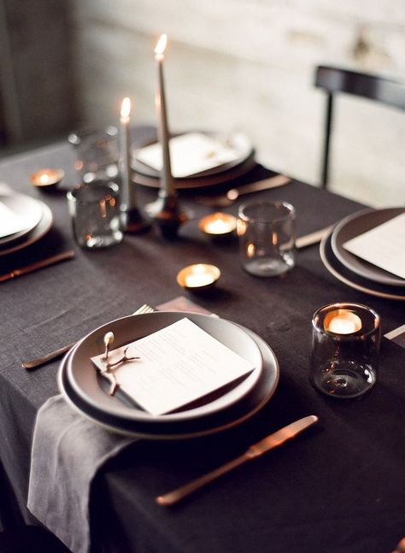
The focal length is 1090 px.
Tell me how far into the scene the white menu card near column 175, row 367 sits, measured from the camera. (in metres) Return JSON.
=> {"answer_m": 1.34}
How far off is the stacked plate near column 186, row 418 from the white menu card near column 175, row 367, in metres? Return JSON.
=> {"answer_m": 0.12}
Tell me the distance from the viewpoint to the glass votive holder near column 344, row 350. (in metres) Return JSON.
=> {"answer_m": 1.34}
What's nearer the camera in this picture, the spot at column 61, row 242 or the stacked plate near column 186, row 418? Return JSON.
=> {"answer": "stacked plate near column 186, row 418"}
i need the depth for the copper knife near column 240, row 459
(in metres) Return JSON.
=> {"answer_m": 1.23}
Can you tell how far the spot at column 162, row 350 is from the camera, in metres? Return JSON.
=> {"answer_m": 1.38}
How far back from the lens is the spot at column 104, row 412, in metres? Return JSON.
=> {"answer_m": 1.25}
